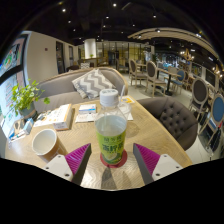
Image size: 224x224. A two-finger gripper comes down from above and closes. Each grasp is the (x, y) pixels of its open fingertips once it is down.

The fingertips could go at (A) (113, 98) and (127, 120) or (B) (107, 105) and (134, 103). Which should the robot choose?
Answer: A

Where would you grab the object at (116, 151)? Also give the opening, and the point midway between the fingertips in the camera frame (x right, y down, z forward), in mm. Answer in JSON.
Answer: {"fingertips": [[94, 113], [125, 111]], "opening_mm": 51, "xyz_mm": [-4, 2, 139]}

